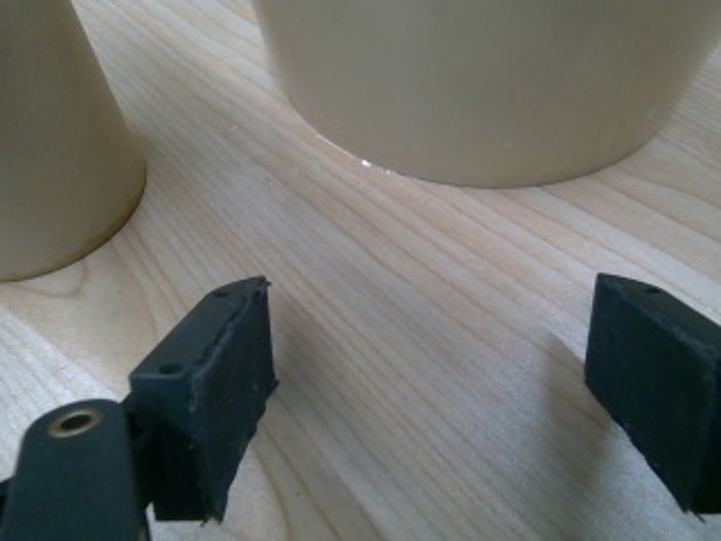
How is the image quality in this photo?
The image is a little soft and grainy, but the main shapes are easy to make out.
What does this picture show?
Two dark gripper fingers are held open above a light wood-grain surface, with the lower parts of two smooth, rounded beige objects standing behind them.
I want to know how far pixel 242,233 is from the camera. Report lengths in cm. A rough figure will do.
13
